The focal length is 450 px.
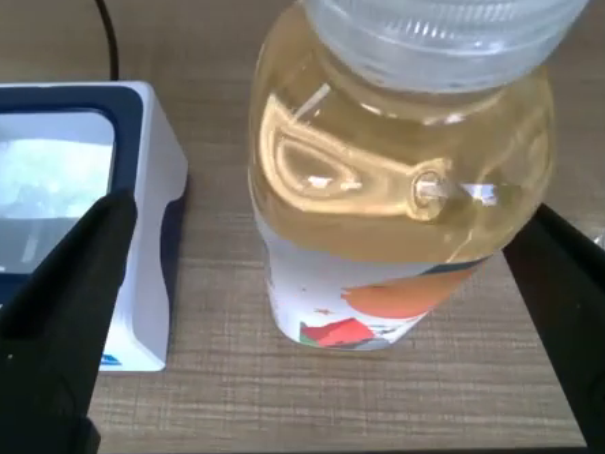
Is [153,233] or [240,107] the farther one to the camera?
[240,107]

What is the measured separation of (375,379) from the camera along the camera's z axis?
210 millimetres

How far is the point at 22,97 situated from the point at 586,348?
0.695 feet

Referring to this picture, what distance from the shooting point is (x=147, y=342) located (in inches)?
7.06

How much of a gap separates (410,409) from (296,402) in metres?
0.052

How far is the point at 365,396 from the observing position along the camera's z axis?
20.7 cm

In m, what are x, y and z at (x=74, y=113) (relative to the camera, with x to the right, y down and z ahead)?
(-0.098, -0.048, 0.181)

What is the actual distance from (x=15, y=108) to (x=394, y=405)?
213mm

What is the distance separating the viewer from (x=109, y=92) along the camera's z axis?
18.3 centimetres

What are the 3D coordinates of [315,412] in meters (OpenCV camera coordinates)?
(0.005, 0.085, 0.204)

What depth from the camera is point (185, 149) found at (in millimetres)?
250

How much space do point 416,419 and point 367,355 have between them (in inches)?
1.37

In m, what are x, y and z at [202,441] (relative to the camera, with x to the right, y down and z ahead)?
(-0.045, 0.096, 0.196)

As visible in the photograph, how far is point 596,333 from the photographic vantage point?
8.7 cm

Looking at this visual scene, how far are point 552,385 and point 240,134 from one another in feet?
0.663

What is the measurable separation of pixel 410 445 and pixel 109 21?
0.297m

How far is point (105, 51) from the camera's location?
0.270 m

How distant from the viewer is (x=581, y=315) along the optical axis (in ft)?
0.296

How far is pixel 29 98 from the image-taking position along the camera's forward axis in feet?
0.588
